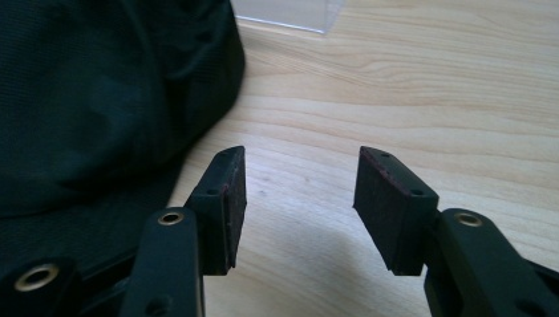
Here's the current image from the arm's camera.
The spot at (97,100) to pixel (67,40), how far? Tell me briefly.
Roughly 2.8 cm.
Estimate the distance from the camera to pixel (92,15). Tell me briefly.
12.3 cm from the camera.
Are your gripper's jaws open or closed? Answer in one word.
Open
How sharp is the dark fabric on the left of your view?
Slightly blurry and dark
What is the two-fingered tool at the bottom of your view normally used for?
It is used for grasping and holding objects.
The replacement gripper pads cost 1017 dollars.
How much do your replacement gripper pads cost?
The replacement gripper pads cost 1017 dollars.
